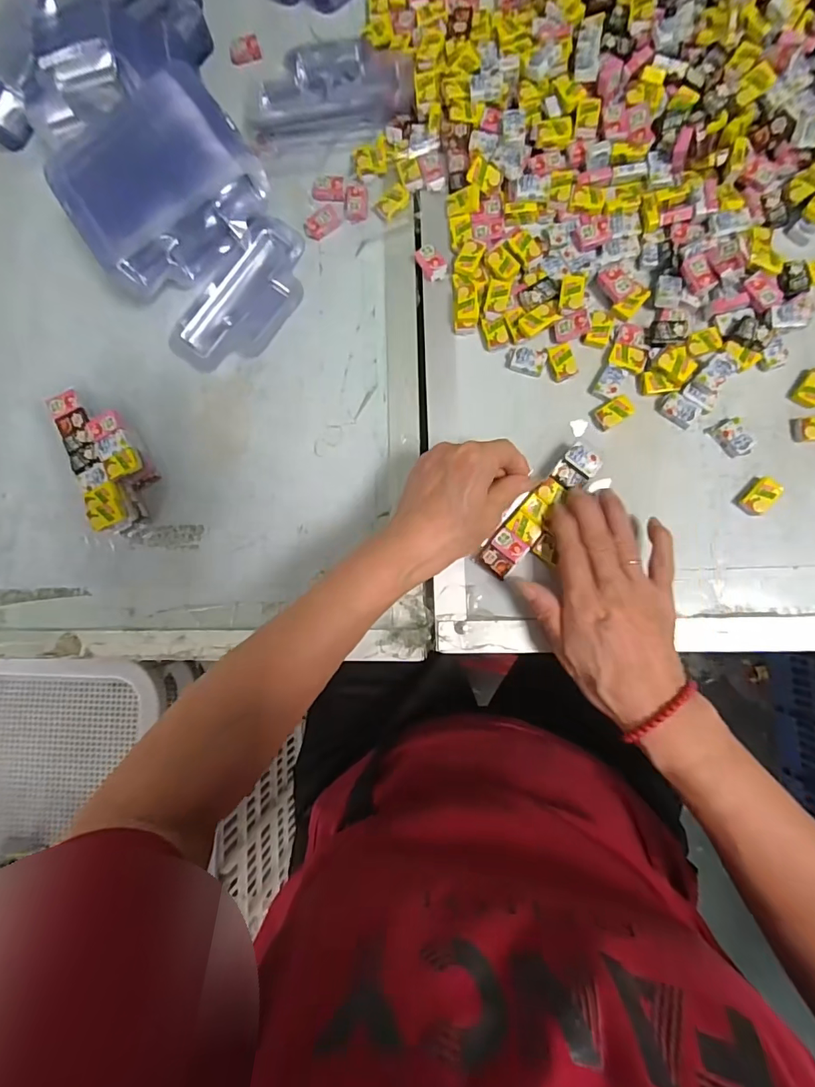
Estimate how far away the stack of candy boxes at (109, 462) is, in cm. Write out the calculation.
Endpoints: (72, 389), (122, 533)
Physical size ≈ 12.3 cm
Size in the image = sqrt((122 - 72)^2 + (533 - 389)^2) = 152 px
Focal length ≈ 480 px
Distance = focal length * physical size / size in the image = 480 * 12.3 / 152 = 38.8 cm
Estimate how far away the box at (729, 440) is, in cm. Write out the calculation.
Endpoints: (718, 421), (744, 456)
Physical size ≈ 3.2 cm
Size in the image = sqrt((744 - 718)^2 + (456 - 421)^2) = 44 px
Distance = focal length * physical size / size in the image = 480 * 3.2 / 44 = 34.9 cm
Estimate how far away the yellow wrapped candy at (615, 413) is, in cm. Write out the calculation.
Endpoints: (594, 424), (630, 400)
Physical size ≈ 3.3 cm
Size in the image = sqrt((630 - 594)^2 + (424 - 400)^2) = 43 px
Distance = focal length * physical size / size in the image = 480 * 3.3 / 43 = 36.8 cm
